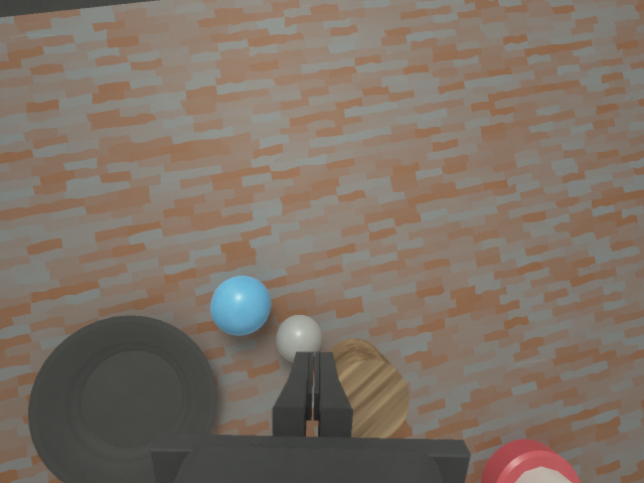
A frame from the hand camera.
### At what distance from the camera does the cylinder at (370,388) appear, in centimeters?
21.6 cm.

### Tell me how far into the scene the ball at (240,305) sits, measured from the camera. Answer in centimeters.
21.9 cm.

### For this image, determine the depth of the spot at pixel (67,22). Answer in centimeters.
26.3 cm.

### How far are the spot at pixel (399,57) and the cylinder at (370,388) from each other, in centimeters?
30.6 cm.

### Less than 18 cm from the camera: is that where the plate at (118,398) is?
No.

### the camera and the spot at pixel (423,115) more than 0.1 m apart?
Yes.

